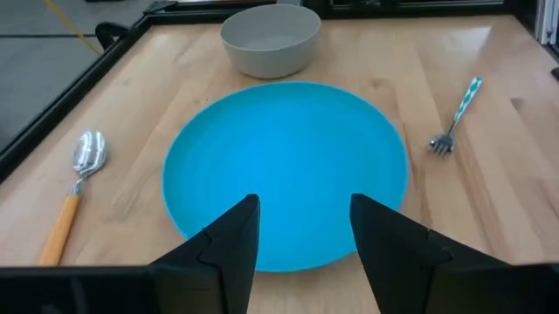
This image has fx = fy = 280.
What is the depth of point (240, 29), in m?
0.478
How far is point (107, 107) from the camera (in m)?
0.435
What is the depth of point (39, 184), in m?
0.343
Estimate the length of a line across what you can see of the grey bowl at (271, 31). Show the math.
True span ≈ 14.7 cm
Opposite edges: (223, 41), (315, 41)
Apparent span = 315 - 223 = 92 px
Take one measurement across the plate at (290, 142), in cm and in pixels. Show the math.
True span ≈ 24.2 cm
Opposite edges: (162, 177), (406, 177)
Apparent span = 406 - 162 = 244 px
